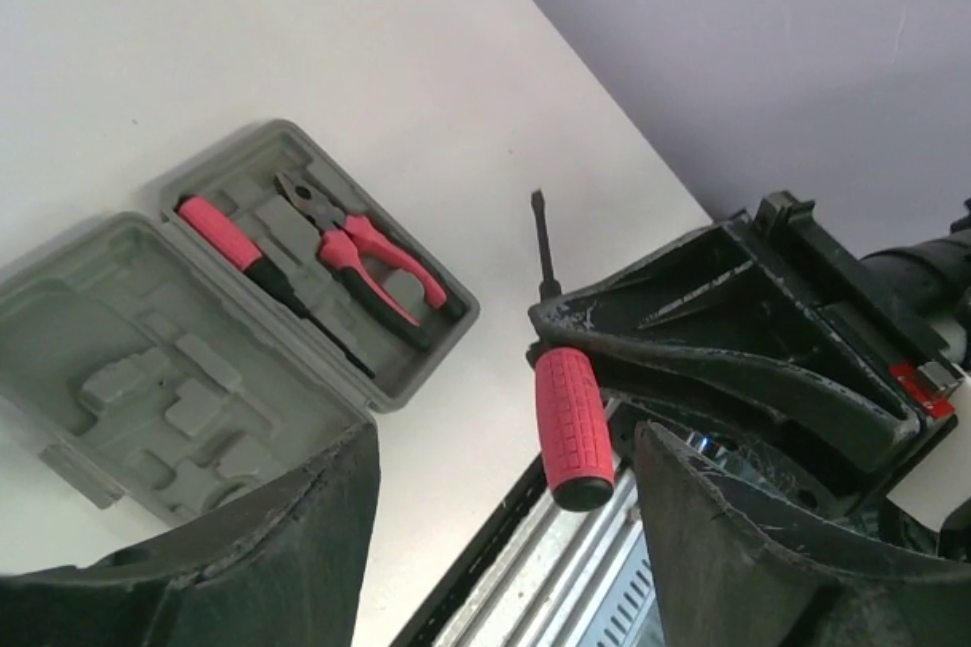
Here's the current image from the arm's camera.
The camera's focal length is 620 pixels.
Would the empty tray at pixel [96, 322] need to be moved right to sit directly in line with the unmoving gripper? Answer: Yes.
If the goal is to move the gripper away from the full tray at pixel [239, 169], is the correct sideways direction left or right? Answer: Right.
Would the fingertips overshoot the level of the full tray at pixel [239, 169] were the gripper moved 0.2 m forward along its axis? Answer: No.
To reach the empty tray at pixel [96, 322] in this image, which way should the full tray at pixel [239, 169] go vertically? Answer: Down.
